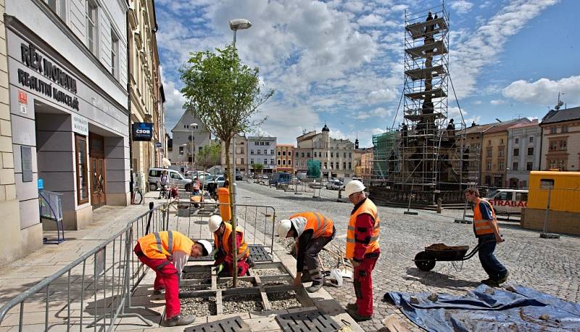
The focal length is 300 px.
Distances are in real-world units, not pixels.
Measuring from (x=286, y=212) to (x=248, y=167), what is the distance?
2422 inches

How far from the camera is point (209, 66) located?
4.27 m

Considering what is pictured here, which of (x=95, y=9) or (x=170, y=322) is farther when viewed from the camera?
(x=95, y=9)

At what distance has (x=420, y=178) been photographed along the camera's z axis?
23766mm

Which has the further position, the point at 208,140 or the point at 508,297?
the point at 208,140

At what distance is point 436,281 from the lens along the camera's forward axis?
5.47 metres

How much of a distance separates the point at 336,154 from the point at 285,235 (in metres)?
75.7

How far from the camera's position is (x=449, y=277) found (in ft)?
18.6

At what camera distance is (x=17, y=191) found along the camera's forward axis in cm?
562

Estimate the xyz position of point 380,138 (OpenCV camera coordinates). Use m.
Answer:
(9.45, -2.90, 31.31)

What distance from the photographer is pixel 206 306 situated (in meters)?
4.27

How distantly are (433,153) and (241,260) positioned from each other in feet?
74.4

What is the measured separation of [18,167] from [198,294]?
445 centimetres

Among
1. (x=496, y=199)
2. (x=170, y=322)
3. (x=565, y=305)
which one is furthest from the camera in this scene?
(x=496, y=199)

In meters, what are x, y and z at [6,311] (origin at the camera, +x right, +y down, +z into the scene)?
(-1.62, 0.83, 1.72)

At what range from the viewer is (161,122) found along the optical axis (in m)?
50.9

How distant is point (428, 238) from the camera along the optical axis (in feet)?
31.8

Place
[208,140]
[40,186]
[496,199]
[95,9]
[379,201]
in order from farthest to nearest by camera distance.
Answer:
[208,140], [379,201], [496,199], [95,9], [40,186]

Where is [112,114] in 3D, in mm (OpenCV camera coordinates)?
(-6877, -1983, 11695)

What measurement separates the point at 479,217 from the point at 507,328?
2231 millimetres

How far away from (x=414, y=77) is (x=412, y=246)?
22101mm

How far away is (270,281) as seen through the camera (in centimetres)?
514

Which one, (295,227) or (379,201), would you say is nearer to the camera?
(295,227)
